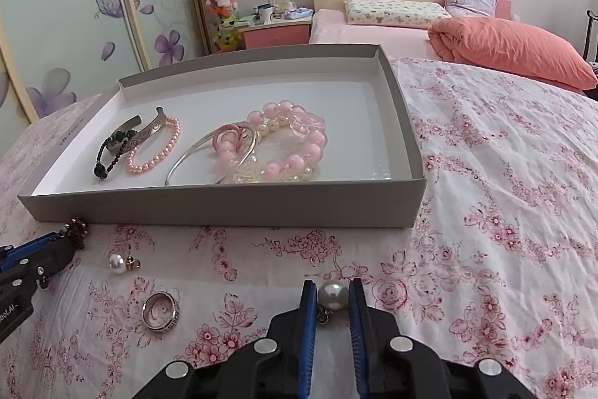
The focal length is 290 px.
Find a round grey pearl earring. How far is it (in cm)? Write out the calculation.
Location: (334, 293)
Endpoints: (333, 280), (333, 310)
Size in pixels = 310 - 280 = 30 px
Physical size ≈ 1.3 cm
Distance = focal length · physical size / size in pixels = 290 · 1.3 / 30 = 12.6 cm
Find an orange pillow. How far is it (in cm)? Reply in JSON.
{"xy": [512, 46], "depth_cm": 78.0}
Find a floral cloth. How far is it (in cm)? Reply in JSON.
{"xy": [551, 254], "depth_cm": 13.4}
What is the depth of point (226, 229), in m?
0.151
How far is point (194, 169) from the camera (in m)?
0.184
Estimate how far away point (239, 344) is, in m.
0.112
